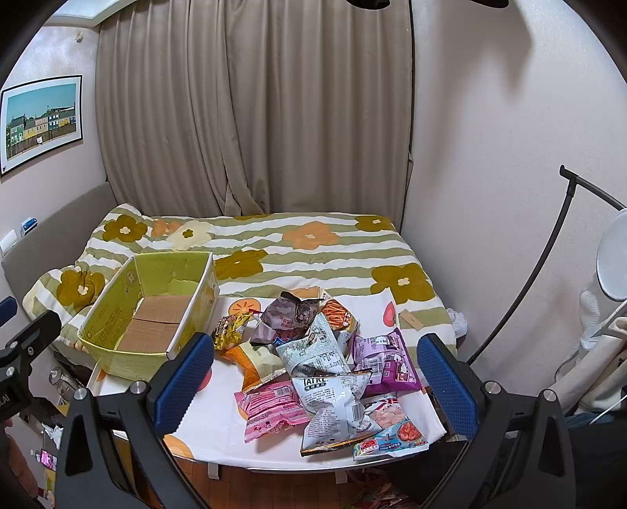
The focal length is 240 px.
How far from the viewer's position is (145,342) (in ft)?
1.438

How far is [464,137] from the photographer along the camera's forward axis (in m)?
0.771

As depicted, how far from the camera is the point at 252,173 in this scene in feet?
4.580

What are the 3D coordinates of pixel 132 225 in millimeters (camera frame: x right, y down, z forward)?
(-1130, -259, 1158)

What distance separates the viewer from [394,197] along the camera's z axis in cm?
148.0

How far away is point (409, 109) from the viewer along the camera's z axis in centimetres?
114.1

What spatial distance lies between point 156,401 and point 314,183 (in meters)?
1.525

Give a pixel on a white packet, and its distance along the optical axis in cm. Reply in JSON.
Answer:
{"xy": [333, 407], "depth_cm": 25.6}

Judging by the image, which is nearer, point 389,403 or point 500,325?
point 389,403

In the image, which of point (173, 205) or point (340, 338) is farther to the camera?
point (173, 205)

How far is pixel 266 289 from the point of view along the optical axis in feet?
2.903

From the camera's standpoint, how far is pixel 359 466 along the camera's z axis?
26.0 cm

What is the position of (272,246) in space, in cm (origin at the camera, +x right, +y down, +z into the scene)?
(-20.6, -10.5, 116.9)

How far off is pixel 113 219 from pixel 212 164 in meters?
0.753

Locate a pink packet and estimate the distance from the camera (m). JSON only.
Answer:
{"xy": [270, 411], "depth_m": 0.296}

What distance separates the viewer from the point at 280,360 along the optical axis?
0.401 metres

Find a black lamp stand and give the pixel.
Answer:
[544, 253]

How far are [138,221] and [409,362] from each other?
5.293ft

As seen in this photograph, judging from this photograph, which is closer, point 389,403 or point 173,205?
point 389,403

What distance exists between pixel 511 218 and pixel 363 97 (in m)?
1.111

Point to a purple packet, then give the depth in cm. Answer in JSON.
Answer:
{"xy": [384, 360], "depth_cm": 35.9}
